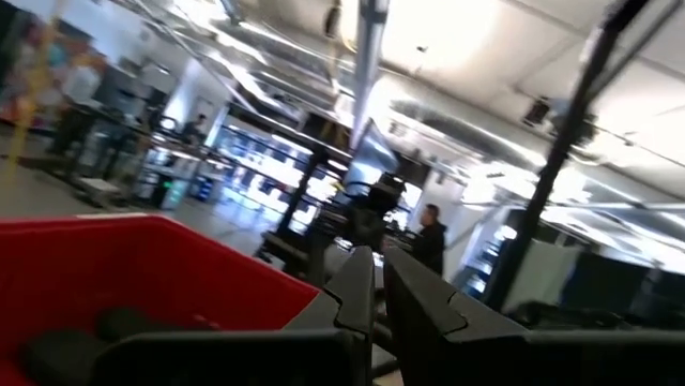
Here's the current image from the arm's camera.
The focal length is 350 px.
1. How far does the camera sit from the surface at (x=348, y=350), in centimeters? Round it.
Approximately 4 centimeters.
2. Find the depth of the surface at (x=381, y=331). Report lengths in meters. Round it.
Approximately 1.04 meters.
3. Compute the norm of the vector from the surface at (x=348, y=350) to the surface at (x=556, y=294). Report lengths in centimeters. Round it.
Approximately 419 centimeters.
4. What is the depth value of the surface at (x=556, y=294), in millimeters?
Approximately 3495 millimeters.
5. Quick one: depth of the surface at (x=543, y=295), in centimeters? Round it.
Approximately 355 centimeters.
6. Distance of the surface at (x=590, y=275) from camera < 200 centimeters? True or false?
False.
